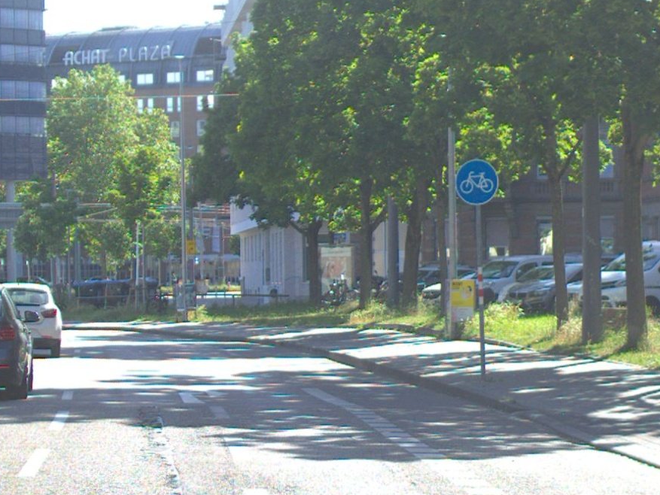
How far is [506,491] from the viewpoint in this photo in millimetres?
17936

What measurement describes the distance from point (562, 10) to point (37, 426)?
13310 mm

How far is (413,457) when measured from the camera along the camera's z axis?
68.8 feet

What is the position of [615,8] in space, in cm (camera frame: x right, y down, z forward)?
(350, -290, 3162)

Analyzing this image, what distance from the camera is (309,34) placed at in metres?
65.3

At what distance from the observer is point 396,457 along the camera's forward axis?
20.9 meters

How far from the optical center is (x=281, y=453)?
2131 cm

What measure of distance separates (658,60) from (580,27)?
2993 mm

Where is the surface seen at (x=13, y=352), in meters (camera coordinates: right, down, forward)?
(-3.57, 1.18, 29.05)

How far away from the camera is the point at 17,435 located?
75.8 ft

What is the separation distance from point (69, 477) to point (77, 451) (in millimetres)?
2560

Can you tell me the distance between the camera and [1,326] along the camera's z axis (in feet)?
95.1

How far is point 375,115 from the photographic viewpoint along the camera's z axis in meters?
62.8

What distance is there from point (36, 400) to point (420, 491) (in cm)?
1106

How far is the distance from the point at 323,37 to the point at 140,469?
5019 cm

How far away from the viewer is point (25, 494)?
56.8ft

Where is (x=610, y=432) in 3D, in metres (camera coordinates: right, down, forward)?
(2.66, 1.74, 24.42)
